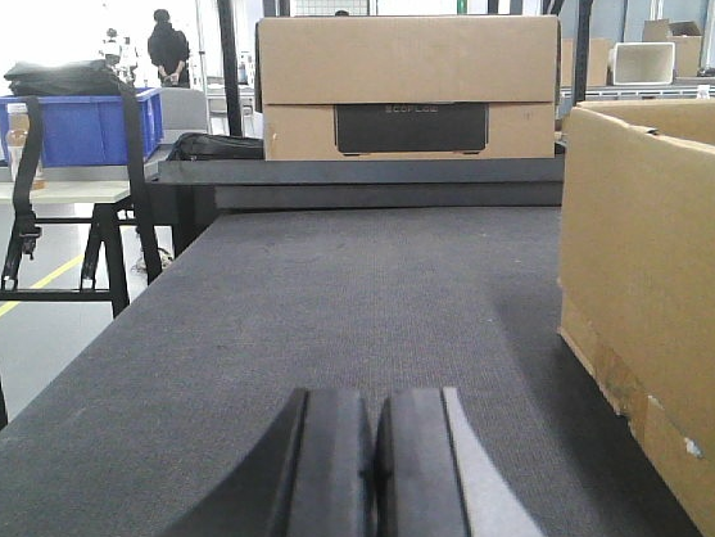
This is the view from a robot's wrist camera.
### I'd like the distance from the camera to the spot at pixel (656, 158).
33.4 cm or so.

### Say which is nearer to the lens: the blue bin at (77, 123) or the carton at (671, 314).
Looks like the carton.

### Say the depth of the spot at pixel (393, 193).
About 99.8 cm.

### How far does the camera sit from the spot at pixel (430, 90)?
102.6 cm.

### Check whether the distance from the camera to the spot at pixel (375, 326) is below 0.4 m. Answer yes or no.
No

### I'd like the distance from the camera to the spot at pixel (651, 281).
Depth: 34.7 cm.

